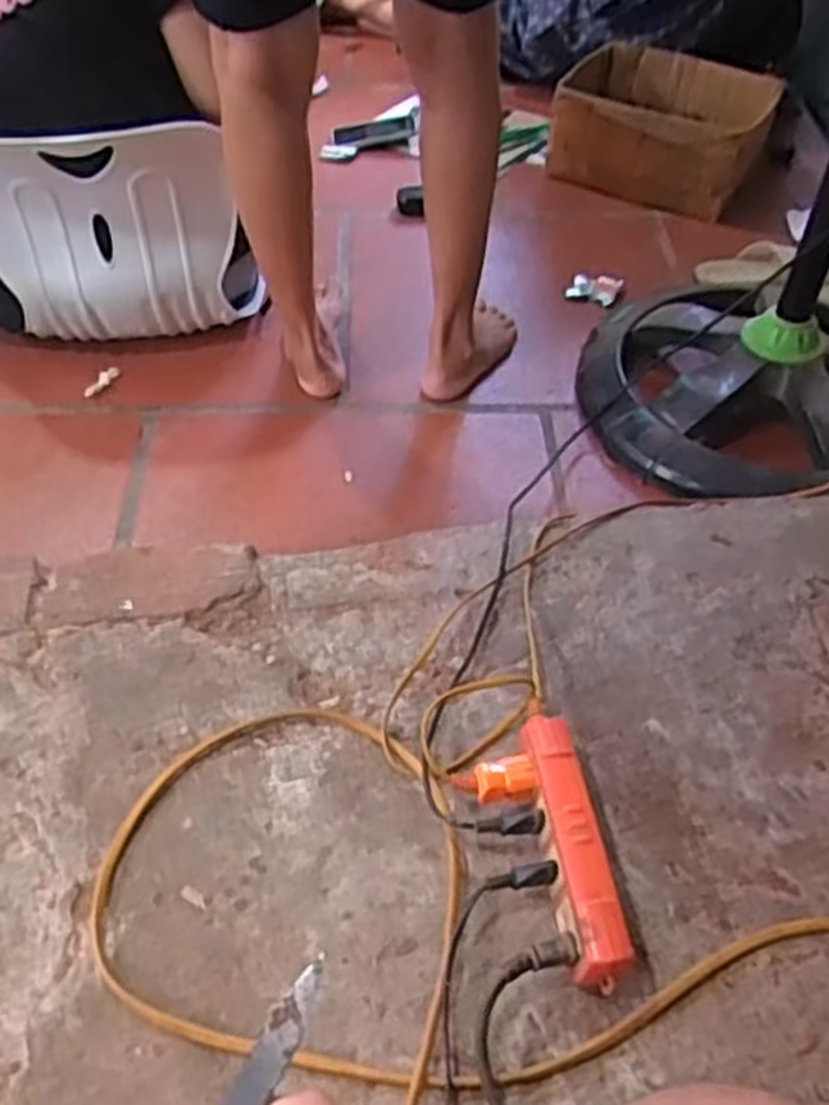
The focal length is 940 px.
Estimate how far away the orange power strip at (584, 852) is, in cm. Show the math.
Edges: (537, 715), (611, 989)
Real span ≈ 21.7 cm
Apparent span = √((611 - 537)² + (989 - 715)²) = 284 px
Distance = focal length · real span / apparent span = 940 · 21.7 / 284 = 71.8 cm
